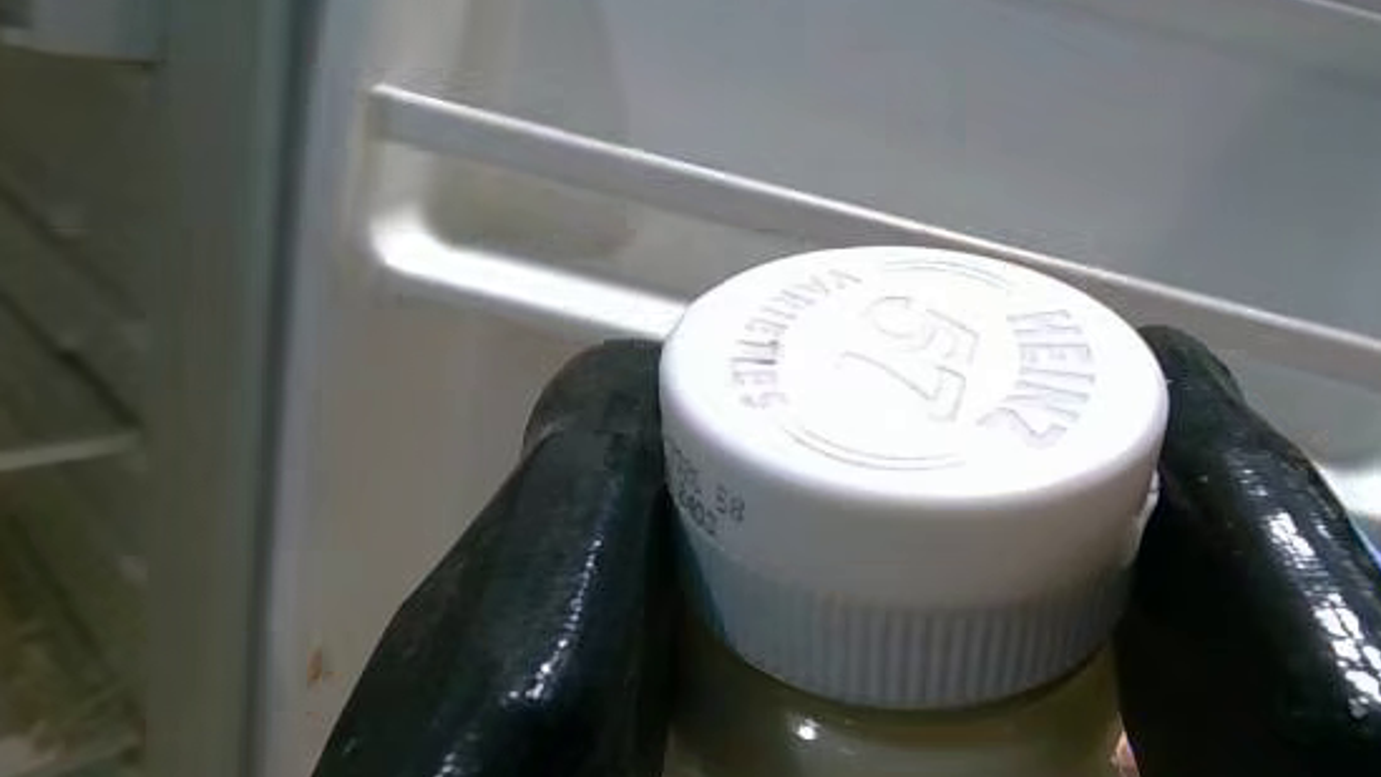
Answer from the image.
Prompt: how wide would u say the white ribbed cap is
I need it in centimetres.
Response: 3.3

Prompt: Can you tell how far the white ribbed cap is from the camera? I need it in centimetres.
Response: 6.6

